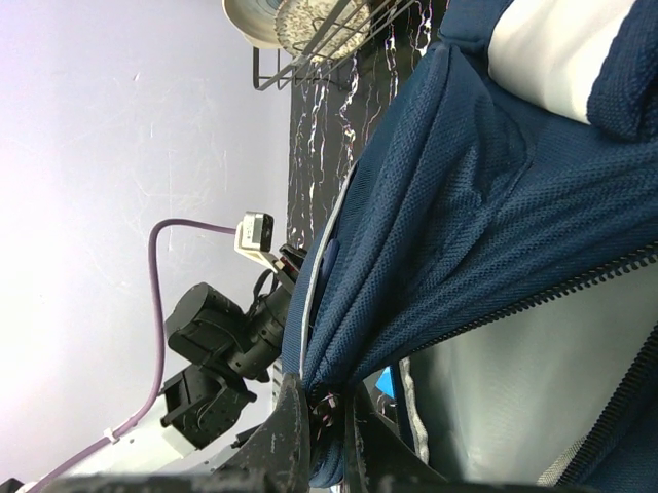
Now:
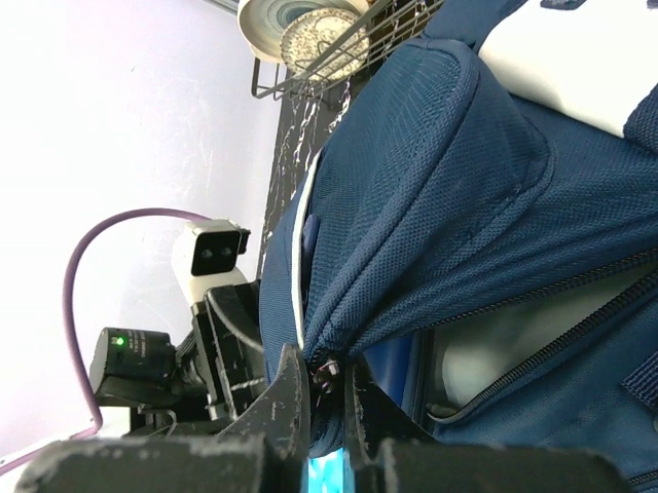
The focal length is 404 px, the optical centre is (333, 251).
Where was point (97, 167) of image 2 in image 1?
[113, 184]
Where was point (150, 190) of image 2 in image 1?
[169, 199]
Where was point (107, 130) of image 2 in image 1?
[117, 145]
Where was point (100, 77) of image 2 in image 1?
[103, 91]
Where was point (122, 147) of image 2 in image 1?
[135, 159]
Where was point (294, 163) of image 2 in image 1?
[310, 154]
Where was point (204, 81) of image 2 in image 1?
[208, 78]
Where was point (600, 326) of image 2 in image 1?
out of view
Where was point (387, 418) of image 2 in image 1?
on the gripper
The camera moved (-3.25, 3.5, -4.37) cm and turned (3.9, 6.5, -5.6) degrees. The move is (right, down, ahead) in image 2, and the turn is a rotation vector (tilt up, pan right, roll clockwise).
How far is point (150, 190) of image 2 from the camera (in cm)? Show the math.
Match in image 1: (169, 199)
Lens distortion: small
Corrected for the turn = (169, 199) rotated by (-3.9, -6.5, 5.6) degrees = (119, 206)
Parallax in x = 119 - 150 = -31 px
Pixels from centre = 119 - 333 = -214 px
Depth = (focal length * move right - pixels from centre * move ahead) / parallax = (404 * (-3.25) - (-214) * (-4.37)) / (-31) = (-1313 - 935.18) / (-31) = -2248.18 / (-31) = 72.5 cm
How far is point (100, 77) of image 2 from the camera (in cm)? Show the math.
Match in image 1: (103, 91)
Lens distortion: small
Corrected for the turn = (103, 91) rotated by (-3.9, -6.5, 5.6) degrees = (62, 87)
Parallax in x = 62 - 100 = -38 px
Pixels from centre = 62 - 333 = -271 px
Depth = (focal length * move right - pixels from centre * move ahead) / parallax = (404 * (-3.25) - (-271) * (-4.37)) / (-38) = (-1313 - 1184.27) / (-38) = -2497.27 / (-38) = 65.7 cm
